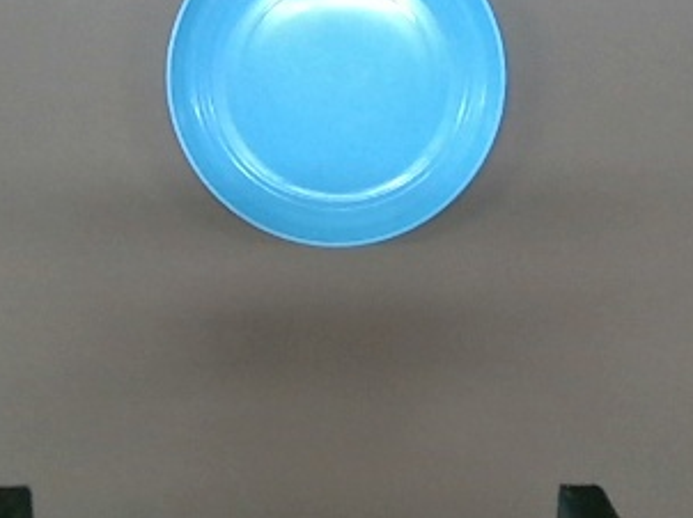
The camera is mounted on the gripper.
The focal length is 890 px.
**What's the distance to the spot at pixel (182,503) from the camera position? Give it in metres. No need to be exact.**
0.61

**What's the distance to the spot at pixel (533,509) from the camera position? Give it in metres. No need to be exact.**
0.61

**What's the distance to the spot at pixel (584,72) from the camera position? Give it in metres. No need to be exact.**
0.53

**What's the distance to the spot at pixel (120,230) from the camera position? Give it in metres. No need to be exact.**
0.56

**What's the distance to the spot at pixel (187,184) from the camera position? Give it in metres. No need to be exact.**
0.55

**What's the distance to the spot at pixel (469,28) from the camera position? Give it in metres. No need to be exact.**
0.51

